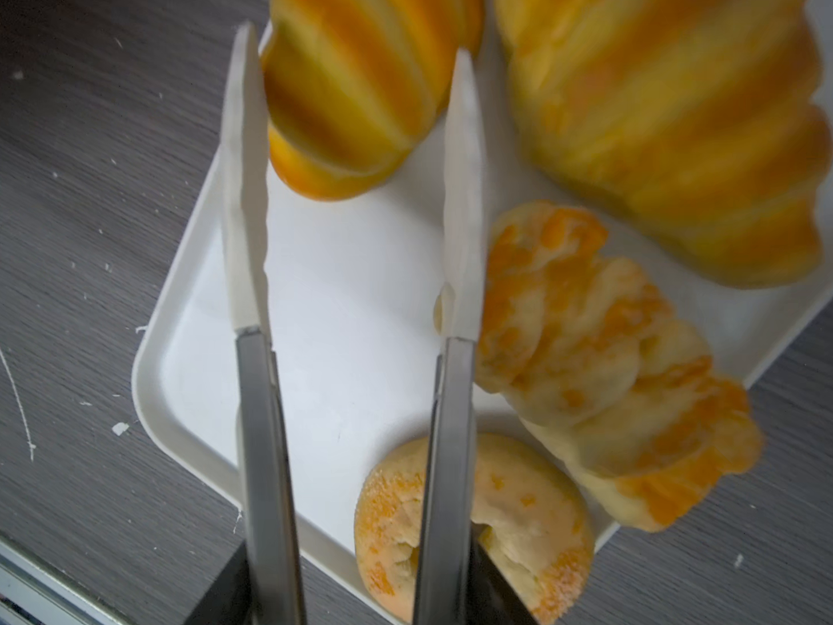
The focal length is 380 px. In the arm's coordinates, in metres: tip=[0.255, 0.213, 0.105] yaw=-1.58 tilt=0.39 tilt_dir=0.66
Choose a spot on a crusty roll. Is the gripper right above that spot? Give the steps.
Crusty roll: at (609, 370)
Going straight down, the gripper lands at: (405, 417)
Offset right in the picture ≈ 0.068 m
Offset up in the picture ≈ 0.037 m
Picture right, in the arm's axes = (cos(yaw), sin(yaw)) = (cos(-1.58), sin(-1.58)) = (-0.009, -1.000)
Picture up, in the arm's axes = (-sin(yaw), cos(yaw)) = (1.000, -0.009)
Move = offset right · picture right + offset up · picture up = 0.068 · (-0.009, -1.000) + 0.037 · (1.000, -0.009) = (0.036, -0.068) m
New position = tip + move = (0.255, 0.213) + (0.036, -0.068) = (0.291, 0.145) m
Length of the move = √(0.036² + (-0.068)²) = 0.077 m
Lined up (within 0.02 m)? 0.077 ≥ 0.02, so no
